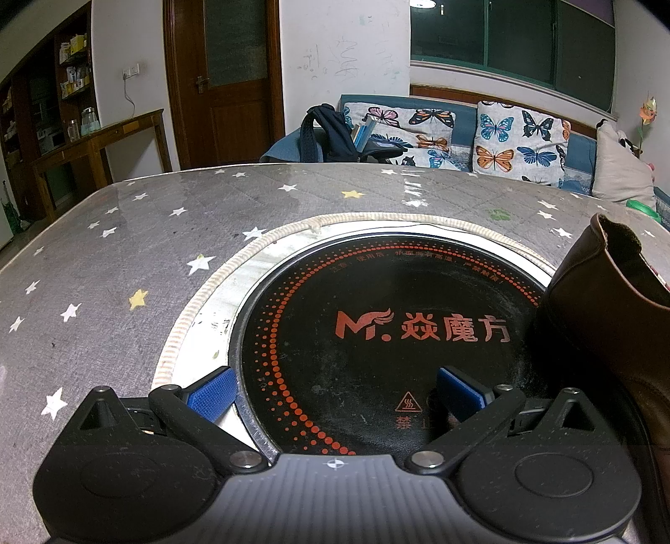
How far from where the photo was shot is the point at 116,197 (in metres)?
0.408

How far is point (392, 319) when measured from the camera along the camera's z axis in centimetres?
19.0

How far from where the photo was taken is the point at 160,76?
1.521m

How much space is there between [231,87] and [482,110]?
1.685 meters

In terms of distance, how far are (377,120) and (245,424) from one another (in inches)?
64.64

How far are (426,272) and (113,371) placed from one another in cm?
22.6

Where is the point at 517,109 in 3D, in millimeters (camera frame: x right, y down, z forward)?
(1008, -1024, 1287)

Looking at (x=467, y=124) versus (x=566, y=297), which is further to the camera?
(x=467, y=124)

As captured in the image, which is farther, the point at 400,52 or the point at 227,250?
the point at 400,52

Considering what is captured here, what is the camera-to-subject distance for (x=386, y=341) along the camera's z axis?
176 millimetres

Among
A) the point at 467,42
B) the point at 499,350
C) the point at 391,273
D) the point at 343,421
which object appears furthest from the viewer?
the point at 467,42

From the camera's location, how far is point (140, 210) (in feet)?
1.134

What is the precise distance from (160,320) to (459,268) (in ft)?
0.736

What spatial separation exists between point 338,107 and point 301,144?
747 millimetres

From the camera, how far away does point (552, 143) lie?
1279 mm

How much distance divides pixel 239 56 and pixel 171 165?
0.955 meters

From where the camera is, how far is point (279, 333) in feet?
0.595

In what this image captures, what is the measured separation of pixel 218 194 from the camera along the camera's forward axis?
1.180ft

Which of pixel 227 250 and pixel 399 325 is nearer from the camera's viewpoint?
pixel 399 325

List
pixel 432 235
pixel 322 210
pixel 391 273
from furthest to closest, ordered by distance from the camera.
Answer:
pixel 322 210, pixel 432 235, pixel 391 273

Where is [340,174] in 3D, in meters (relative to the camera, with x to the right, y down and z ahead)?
(0.006, -0.159, 0.395)

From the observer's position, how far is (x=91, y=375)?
0.473 ft

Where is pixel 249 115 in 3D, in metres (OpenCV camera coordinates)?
(-0.621, -1.283, 1.908)
